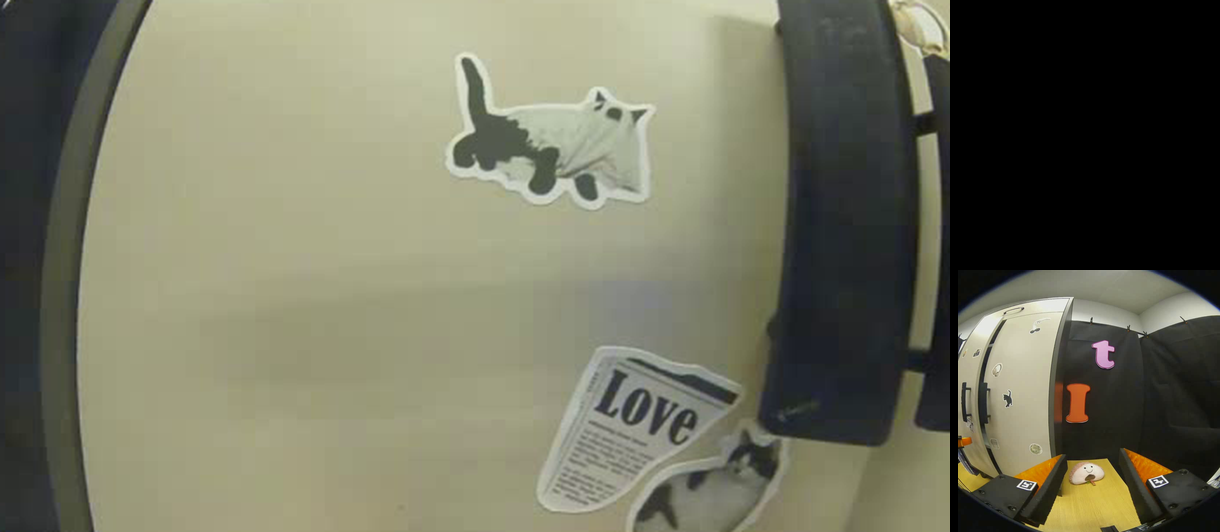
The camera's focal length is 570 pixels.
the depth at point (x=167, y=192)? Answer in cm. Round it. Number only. 16
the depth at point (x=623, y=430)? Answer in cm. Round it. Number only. 15
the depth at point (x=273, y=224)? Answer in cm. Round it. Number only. 16
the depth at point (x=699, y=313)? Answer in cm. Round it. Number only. 15
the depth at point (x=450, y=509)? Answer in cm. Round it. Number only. 15
